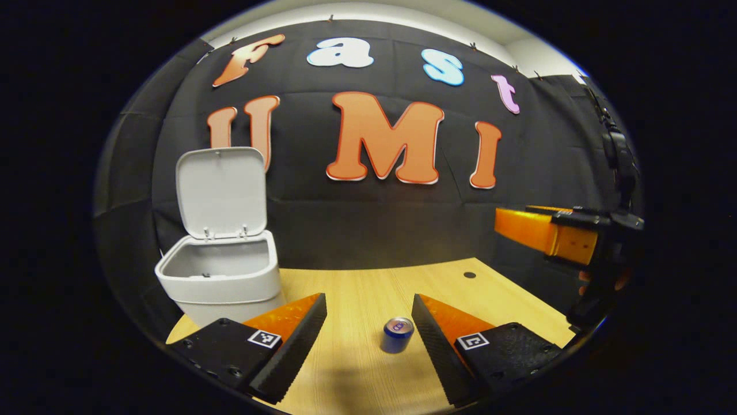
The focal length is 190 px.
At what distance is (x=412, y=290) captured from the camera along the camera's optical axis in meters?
0.561

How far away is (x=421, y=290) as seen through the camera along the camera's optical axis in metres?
0.558

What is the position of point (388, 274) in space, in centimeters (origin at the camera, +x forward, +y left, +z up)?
(67.0, -8.0, -28.8)

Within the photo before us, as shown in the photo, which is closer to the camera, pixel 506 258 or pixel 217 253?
pixel 217 253

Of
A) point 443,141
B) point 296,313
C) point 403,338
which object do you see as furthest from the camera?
point 443,141

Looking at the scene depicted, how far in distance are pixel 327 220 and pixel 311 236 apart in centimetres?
9.2

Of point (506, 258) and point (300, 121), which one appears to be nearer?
point (300, 121)

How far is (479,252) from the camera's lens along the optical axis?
2.451ft

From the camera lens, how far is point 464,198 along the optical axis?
644 mm

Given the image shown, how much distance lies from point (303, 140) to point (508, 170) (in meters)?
0.831

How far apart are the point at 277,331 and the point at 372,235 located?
0.581 m

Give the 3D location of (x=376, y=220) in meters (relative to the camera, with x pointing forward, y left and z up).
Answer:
(0.635, -0.029, -0.047)

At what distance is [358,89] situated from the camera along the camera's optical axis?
497 mm

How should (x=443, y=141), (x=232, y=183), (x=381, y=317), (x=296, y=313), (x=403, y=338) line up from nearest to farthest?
(x=296, y=313) < (x=403, y=338) < (x=232, y=183) < (x=381, y=317) < (x=443, y=141)

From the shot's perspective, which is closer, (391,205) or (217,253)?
(217,253)

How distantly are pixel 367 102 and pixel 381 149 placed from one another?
19.1cm

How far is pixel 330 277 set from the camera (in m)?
0.632

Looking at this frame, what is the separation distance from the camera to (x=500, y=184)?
64.3 cm

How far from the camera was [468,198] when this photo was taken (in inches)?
25.46

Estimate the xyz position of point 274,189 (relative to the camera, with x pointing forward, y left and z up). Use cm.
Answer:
(55.8, 31.5, 7.3)

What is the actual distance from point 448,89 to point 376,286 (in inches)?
34.57

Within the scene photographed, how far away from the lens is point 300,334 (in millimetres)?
81

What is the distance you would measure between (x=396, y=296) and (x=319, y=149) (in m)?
0.589
